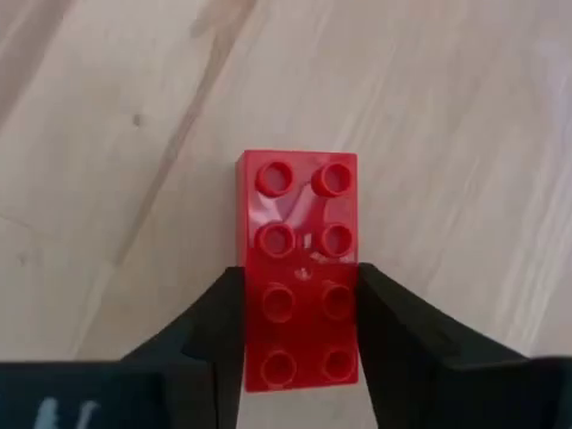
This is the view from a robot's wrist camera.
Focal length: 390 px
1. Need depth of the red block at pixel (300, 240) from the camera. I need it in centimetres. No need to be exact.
The red block at pixel (300, 240) sits about 10cm away.
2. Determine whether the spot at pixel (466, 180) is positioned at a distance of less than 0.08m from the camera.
No
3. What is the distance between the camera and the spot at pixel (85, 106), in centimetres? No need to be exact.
It's about 11cm away.
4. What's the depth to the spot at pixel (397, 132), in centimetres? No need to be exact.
Roughly 14cm from the viewpoint.
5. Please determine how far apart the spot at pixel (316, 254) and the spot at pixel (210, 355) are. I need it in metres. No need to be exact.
It comes to 0.05m.
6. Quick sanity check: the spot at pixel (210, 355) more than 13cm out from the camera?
No
